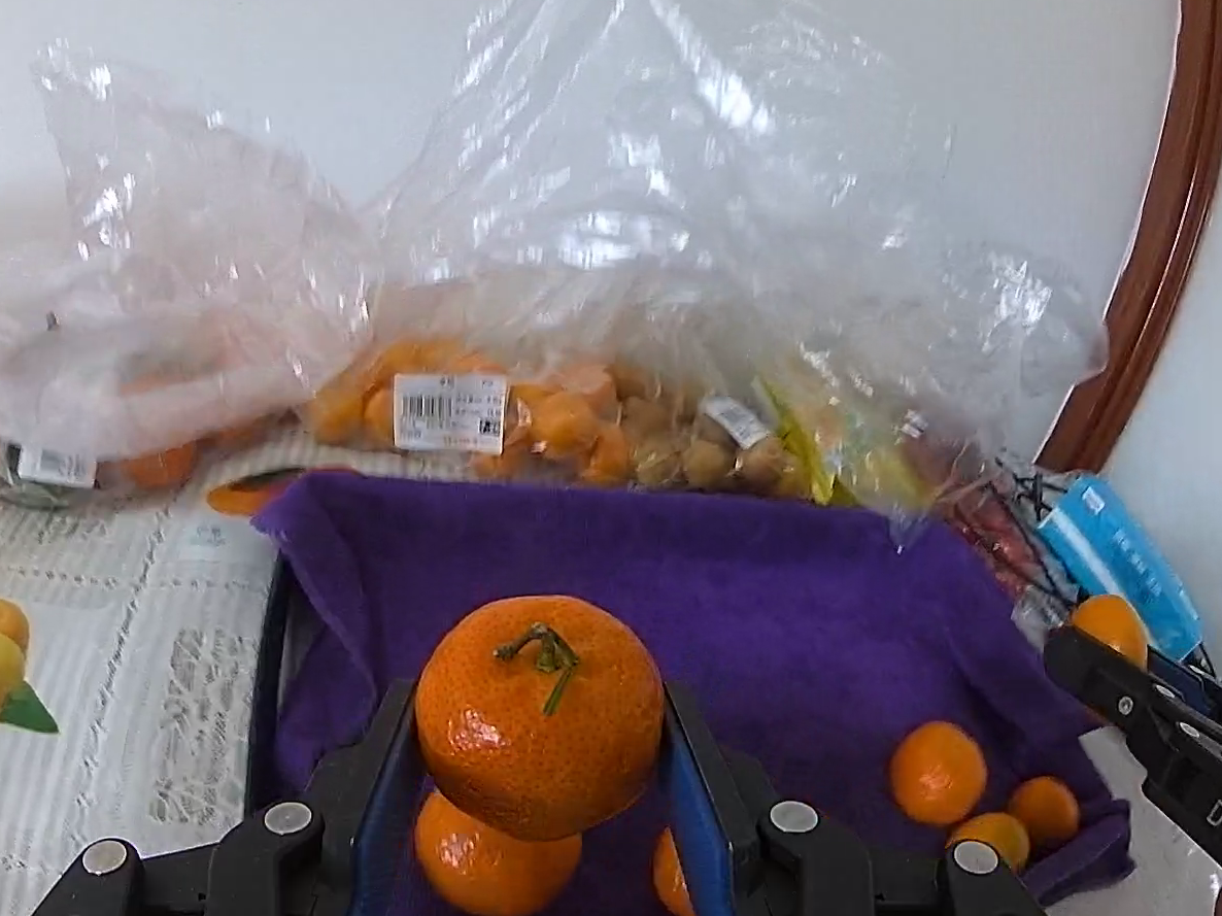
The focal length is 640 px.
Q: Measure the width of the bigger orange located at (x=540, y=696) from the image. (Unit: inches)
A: 1.6 in
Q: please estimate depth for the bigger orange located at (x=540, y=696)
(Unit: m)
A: 0.095 m
